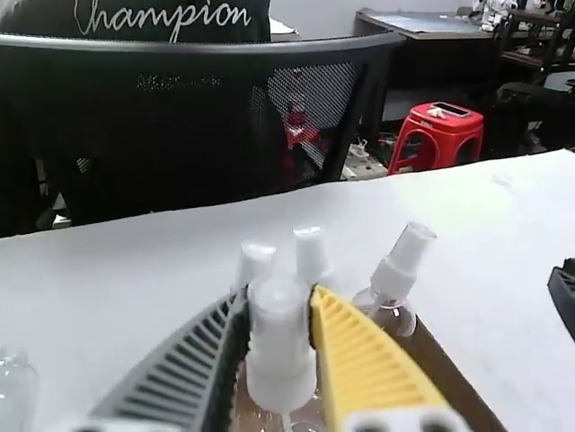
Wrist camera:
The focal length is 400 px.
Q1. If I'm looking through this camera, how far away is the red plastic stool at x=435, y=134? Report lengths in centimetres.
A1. 163.4

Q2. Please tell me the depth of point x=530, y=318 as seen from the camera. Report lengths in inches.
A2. 14.5

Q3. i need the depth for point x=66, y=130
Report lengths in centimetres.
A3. 49.6

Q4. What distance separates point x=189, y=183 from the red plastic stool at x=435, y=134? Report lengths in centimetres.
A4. 130.8

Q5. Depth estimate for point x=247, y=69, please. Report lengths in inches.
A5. 17.8

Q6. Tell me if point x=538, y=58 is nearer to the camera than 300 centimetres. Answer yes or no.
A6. yes

